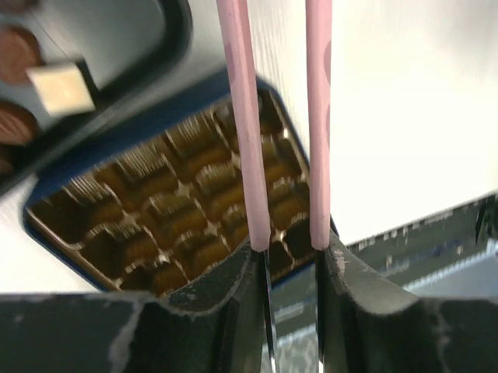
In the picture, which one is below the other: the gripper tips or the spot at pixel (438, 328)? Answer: the spot at pixel (438, 328)
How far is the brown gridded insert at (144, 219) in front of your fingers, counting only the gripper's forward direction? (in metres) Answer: 0.062
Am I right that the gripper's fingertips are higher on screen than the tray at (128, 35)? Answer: no
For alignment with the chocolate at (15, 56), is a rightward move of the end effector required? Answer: no
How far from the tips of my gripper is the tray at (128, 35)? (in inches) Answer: 7.2
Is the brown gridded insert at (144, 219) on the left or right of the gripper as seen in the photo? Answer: left
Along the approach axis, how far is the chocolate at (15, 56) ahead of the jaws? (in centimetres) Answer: 10.6
